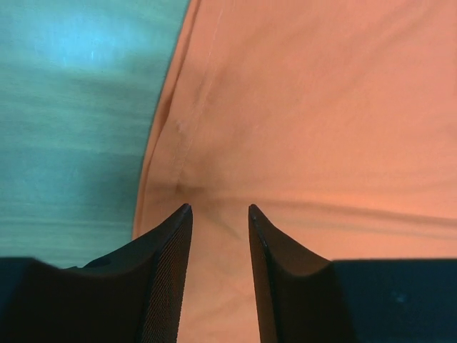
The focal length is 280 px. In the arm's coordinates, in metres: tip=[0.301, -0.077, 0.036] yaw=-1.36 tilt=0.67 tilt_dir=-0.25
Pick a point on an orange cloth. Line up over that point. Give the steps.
Orange cloth: at (310, 110)
Going straight down, the gripper lands at: (207, 195)
Gap right in the image ≈ 0.067 m
Gap up in the image ≈ 0.049 m
Image right, in the arm's axes = (cos(yaw), sin(yaw)) = (cos(-1.36), sin(-1.36)) = (0.209, -0.978)
Image up, in the arm's axes = (-sin(yaw), cos(yaw)) = (0.978, 0.209)
Move = gap right × image right + gap up × image up = 0.067 × (0.209, -0.978) + 0.049 × (0.978, 0.209) = (0.062, -0.055) m
New position = tip + move = (0.301, -0.077) + (0.062, -0.055) = (0.363, -0.132) m
Length of the move = √(0.062² + (-0.055)²) = 0.083 m
Lined up before the move (within 0.02 m)? 0.083 ≥ 0.02, so no
